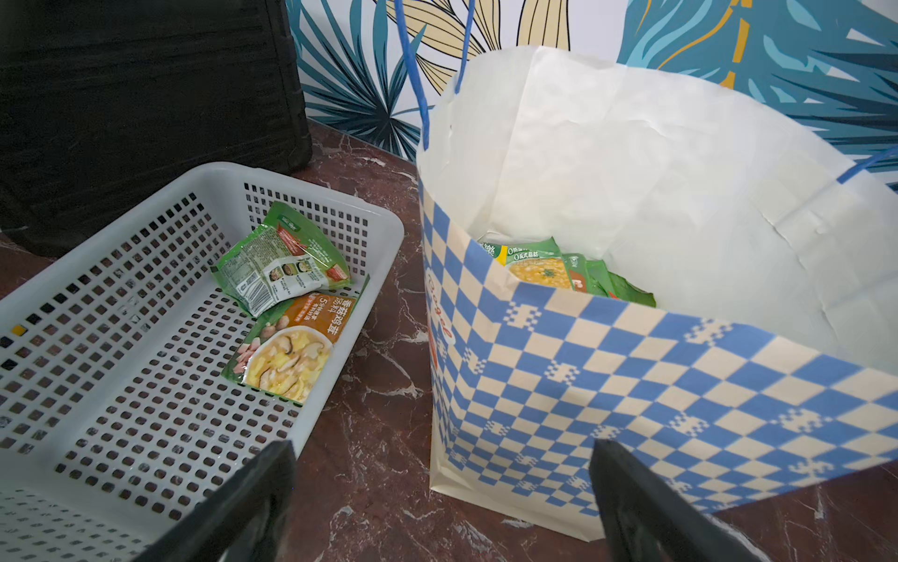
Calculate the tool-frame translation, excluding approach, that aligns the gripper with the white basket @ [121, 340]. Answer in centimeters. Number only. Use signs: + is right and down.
[-32.0, 10.5]
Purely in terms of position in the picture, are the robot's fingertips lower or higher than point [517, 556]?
higher
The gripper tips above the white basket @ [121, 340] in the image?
no
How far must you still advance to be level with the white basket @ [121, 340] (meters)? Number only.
0.189
